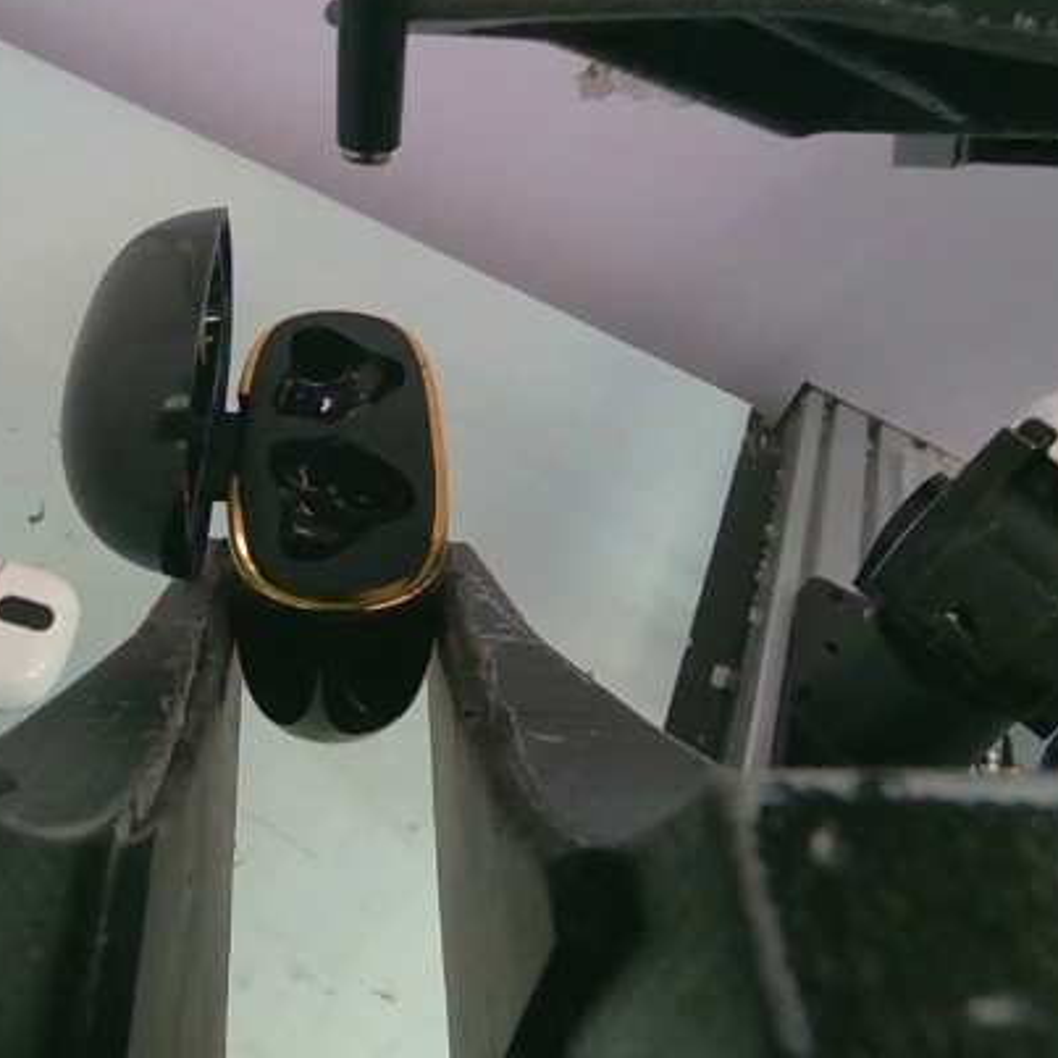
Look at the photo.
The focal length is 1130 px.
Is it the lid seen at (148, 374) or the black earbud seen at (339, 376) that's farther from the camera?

the black earbud

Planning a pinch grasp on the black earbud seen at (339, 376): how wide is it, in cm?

1.2 cm

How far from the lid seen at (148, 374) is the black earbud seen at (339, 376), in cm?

3.4 cm

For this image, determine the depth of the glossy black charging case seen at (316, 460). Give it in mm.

122 mm

